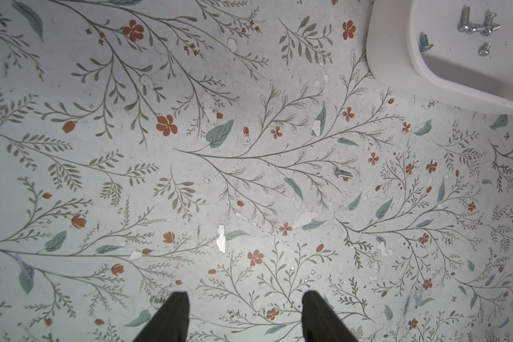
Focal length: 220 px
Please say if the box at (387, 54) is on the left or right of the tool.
Right.

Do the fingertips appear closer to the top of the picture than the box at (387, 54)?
No.

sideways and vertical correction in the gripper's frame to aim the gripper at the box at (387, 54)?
Go 5.1in to the right and 3.7in up.

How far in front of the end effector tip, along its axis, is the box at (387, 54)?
Close to 6.6in.

